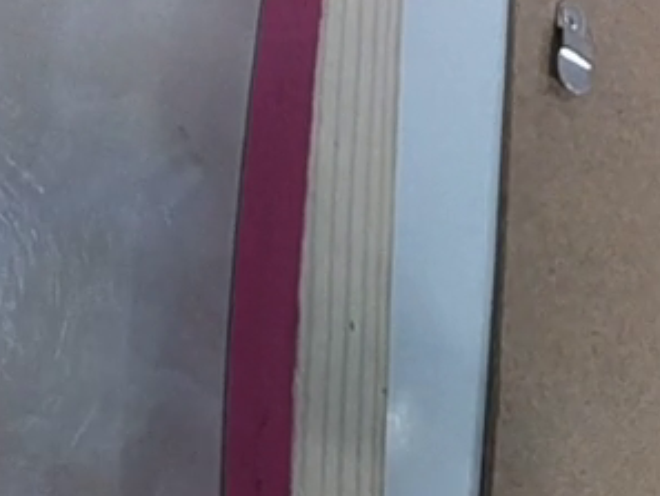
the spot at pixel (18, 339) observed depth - 9.4 centimeters
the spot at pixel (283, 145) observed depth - 11.4 centimeters
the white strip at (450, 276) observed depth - 12.7 centimeters
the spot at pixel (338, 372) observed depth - 11.0 centimeters
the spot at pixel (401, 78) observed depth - 13.0 centimeters
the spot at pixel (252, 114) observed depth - 11.7 centimeters
